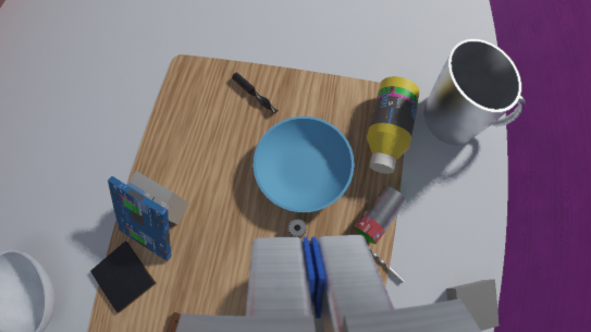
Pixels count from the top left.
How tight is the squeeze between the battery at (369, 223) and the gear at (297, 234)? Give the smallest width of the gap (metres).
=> About 0.054 metres.
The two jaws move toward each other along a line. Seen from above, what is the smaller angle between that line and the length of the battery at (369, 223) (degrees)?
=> About 49°.
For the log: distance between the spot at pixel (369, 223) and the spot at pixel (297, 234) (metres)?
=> About 0.081 metres.
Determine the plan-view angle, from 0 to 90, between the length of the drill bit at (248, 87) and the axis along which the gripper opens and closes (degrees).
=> About 46°.
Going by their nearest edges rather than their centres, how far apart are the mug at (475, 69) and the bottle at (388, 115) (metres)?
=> About 0.014 metres.
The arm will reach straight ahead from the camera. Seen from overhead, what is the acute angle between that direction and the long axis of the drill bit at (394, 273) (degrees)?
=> About 43°.
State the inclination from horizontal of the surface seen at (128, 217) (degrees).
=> About 58°.
